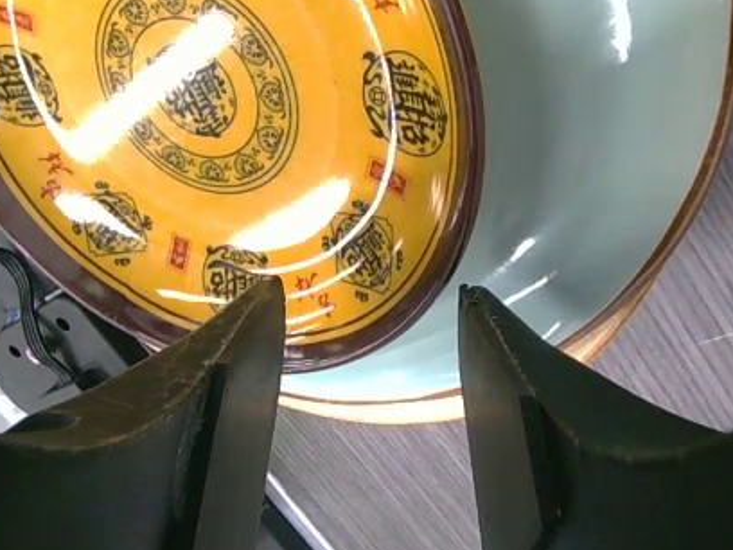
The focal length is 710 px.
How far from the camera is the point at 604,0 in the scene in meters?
0.11

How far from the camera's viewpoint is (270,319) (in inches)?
5.28

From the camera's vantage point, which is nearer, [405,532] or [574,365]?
[574,365]

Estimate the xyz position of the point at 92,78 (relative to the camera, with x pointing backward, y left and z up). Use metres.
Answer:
(-0.173, 0.068, 0.049)

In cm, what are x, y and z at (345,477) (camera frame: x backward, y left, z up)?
(-27.1, 0.8, -7.5)

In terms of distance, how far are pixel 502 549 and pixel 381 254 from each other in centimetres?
7.9

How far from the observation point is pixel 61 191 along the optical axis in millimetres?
197

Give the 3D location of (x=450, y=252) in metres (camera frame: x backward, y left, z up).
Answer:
(-0.148, -0.018, 0.005)

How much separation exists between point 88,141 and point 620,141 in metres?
0.13

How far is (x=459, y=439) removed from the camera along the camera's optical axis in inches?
9.25

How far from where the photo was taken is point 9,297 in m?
0.28

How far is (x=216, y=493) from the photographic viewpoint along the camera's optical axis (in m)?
0.10

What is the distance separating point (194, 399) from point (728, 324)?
14.1 centimetres

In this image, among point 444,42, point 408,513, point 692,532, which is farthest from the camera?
point 408,513

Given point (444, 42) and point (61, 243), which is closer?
point (444, 42)

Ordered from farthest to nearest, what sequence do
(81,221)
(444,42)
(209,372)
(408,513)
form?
(408,513), (81,221), (444,42), (209,372)

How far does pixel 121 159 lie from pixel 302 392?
81 mm

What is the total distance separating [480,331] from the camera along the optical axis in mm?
116

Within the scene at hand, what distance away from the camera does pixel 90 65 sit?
0.17 meters

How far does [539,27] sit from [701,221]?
68mm

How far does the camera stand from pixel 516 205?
0.485 ft

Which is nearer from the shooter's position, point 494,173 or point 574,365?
point 574,365

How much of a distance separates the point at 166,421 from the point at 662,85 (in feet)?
0.31
